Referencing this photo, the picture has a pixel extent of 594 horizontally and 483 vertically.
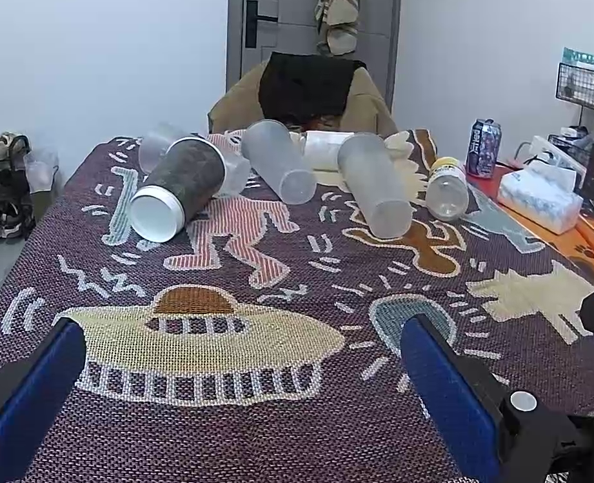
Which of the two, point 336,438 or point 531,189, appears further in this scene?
point 531,189

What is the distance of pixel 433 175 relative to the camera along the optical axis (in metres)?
0.56

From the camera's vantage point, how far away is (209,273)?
0.38m

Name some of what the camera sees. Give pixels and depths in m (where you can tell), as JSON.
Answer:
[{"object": "frosted clear cup", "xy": [277, 171]}, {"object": "dark jacket", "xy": [311, 95], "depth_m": 1.168}, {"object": "taller frosted cup", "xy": [373, 195], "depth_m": 0.477}, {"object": "yellow-lidded jar", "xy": [449, 188], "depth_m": 0.529}, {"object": "patterned table cloth", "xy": [242, 439], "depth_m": 0.227}]

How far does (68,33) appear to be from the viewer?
1.45 m

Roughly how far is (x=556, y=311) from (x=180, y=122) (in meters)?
1.84

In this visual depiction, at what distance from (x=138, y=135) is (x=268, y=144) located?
148.8 centimetres

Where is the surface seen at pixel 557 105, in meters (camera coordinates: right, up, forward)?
(0.838, 0.396, 0.999)

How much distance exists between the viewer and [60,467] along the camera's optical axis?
178 mm

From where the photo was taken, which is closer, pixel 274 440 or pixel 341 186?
pixel 274 440

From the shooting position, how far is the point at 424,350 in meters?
0.11

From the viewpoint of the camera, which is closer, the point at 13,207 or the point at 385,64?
the point at 13,207

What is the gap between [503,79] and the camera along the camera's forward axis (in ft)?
4.00

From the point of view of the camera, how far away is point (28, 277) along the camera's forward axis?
297 millimetres

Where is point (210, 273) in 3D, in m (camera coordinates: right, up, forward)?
(-0.084, -0.031, 0.383)

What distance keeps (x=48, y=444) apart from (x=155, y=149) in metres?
0.45

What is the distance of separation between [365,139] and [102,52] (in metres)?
1.58

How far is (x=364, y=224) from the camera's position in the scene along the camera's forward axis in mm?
509
